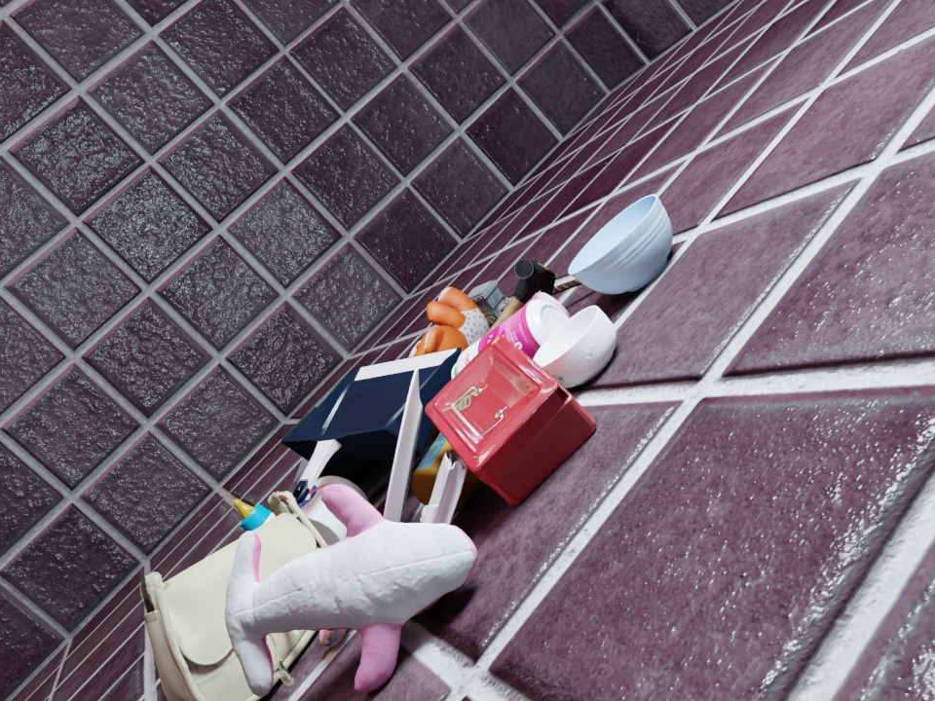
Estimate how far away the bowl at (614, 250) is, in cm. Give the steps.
Edges: (580, 283), (665, 208)
Physical span ≈ 14.8 cm
Span in the image = sqrt((665 - 580)^2 + (283 - 208)^2) = 113 px
Focal length ≈ 890 px
Distance from the camera = focal length * physical span / span in the image = 890 * 14.8 / 113 = 116.6 cm
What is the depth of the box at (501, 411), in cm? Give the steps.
Edges: (460, 371), (556, 469)
Physical span ≈ 14.2 cm
Span in the image = sqrt((556 - 460)^2 + (469 - 371)^2) = 137 px
Distance from the camera = focal length * physical span / span in the image = 890 * 14.2 / 137 = 92.2 cm
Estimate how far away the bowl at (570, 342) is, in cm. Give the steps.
Edges: (609, 318), (552, 376)
Physical span ≈ 9.4 cm
Span in the image = sqrt((609 - 552)^2 + (376 - 318)^2) = 81 px
Distance from the camera = focal length * physical span / span in the image = 890 * 9.4 / 81 = 103.3 cm
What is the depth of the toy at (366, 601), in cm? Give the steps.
Edges: (228, 580), (465, 580)
Physical span ≈ 22.5 cm
Span in the image = 465 - 228 = 237 px
Distance from the camera = focal length * physical span / span in the image = 890 * 22.5 / 237 = 84.5 cm
